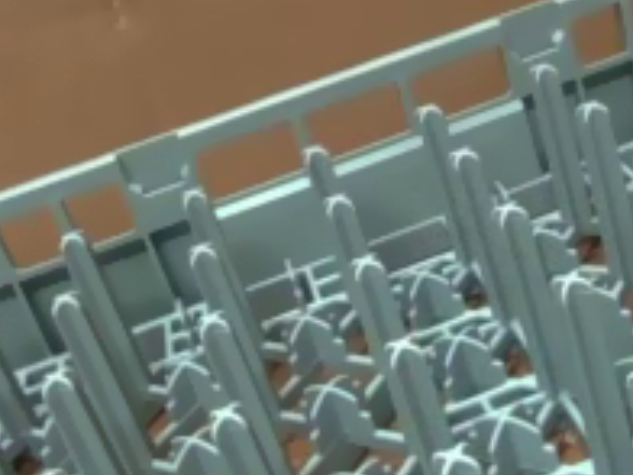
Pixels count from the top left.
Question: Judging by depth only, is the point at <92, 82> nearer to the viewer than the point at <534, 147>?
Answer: no

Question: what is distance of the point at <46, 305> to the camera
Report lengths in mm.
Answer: 505 millimetres, roughly.

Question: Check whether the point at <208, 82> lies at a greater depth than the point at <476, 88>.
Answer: yes

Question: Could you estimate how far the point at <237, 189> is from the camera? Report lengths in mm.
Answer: 512 millimetres.

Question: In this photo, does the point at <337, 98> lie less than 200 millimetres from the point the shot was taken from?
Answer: no

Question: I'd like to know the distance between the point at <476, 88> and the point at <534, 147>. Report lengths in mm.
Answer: Somewhere around 41 millimetres.

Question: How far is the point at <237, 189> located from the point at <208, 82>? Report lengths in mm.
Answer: Looks like 130 millimetres.

